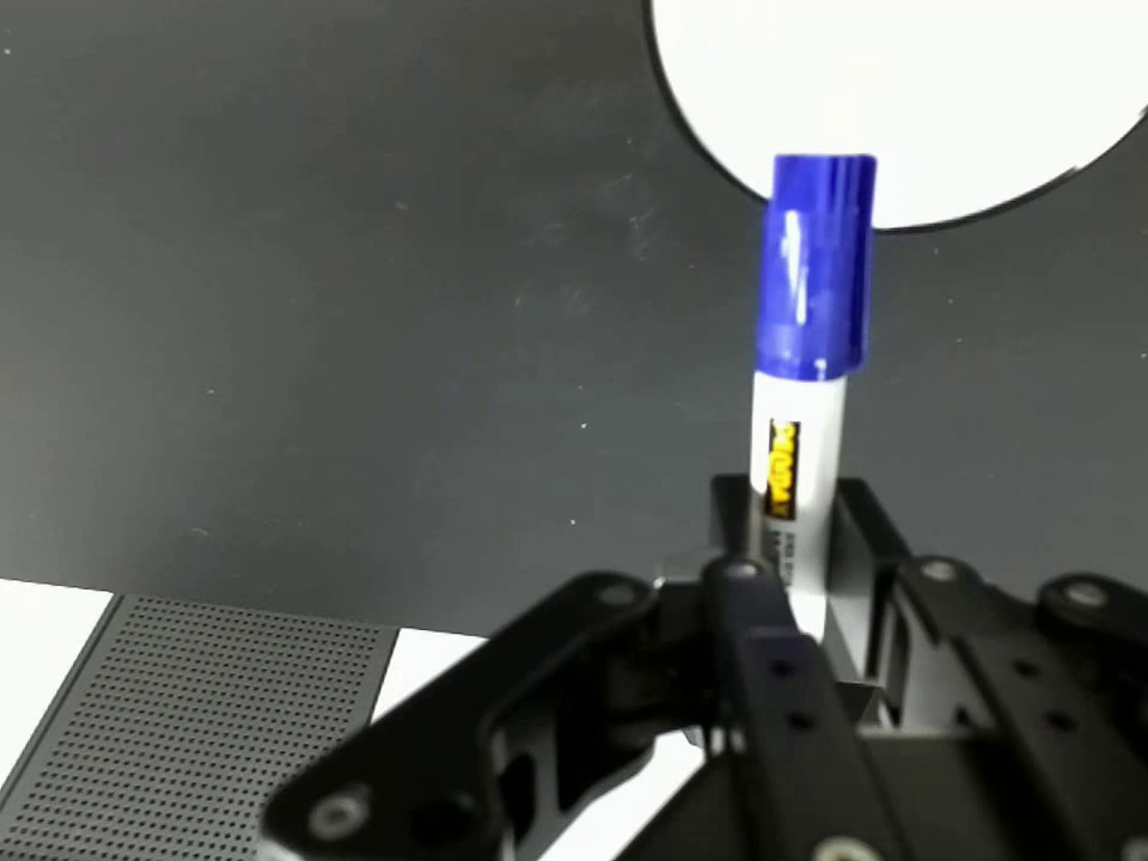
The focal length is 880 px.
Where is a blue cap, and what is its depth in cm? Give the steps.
Position in the image: (816, 252)
Opposite edges: (809, 380), (821, 156)
Span in the image = √((821 − 809)² + (380 − 156)²) = 224 px
Actual span ≈ 3.6 cm
Distance = focal length × actual span ÷ span in the image = 880 × 3.6 ÷ 224 = 14.1 cm
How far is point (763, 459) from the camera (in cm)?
15.7
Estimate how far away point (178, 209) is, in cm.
30.8
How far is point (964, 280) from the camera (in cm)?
29.6
